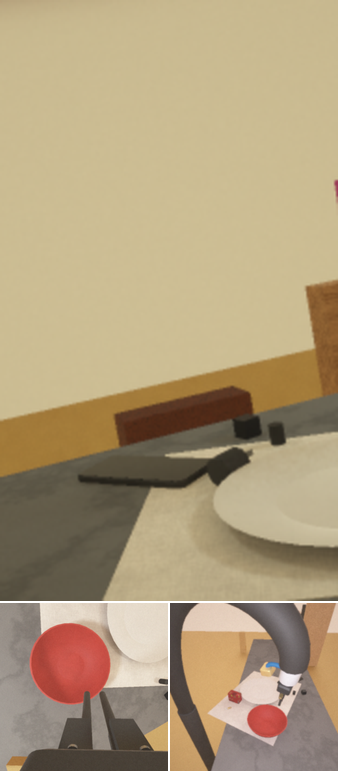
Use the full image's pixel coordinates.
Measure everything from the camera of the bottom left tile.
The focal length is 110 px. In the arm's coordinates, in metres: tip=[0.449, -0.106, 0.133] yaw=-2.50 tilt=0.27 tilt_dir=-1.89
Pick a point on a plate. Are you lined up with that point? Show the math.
Plate: at (147, 621)
Spot straight below the gripper: (79, 681)
Error right in the image ≈ 0.199 m
Error up in the image ≈ 0.170 m
Image right, in the arm's axes = (cos(yaw), sin(yaw)) = (cos(-2.50), sin(-2.50)) = (-0.801, -0.598)
Image up, in the arm's axes = (-sin(yaw), cos(yaw)) = (0.598, -0.801)
Move = error right × image right + error up × image up = 0.199 × (-0.801, -0.598) + 0.170 × (0.598, -0.801) = (-0.058, -0.255) m
New position = tip + move = (0.449, -0.106) + (-0.058, -0.255) = (0.391, -0.361) m
Length of the move = √((-0.058)² + (-0.255)²) = 0.262 m
Lined up (within 0.02 m)? 0.262 ≥ 0.02, so no
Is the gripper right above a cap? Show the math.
Cap: at (163, 681)
Spot straight below the gripper: (79, 681)
Error right in the image ≈ 0.261 m
Error up in the image ≈ -0.004 m
Image right, in the arm's axes = (cos(yaw), sin(yaw)) = (cos(-2.50), sin(-2.50)) = (-0.801, -0.598)
Image up, in the arm's axes = (-sin(yaw), cos(yaw)) = (0.598, -0.801)
Move = error right × image right + error up × image up = 0.261 × (-0.801, -0.598) + (-0.004) × (0.598, -0.801) = (-0.211, -0.153) m
New position = tip + move = (0.449, -0.106) + (-0.211, -0.153) = (0.238, -0.259) m
Length of the move = √((-0.211)² + (-0.153)²) = 0.261 m
Lined up (within 0.02 m)? 0.261 ≥ 0.02, so no
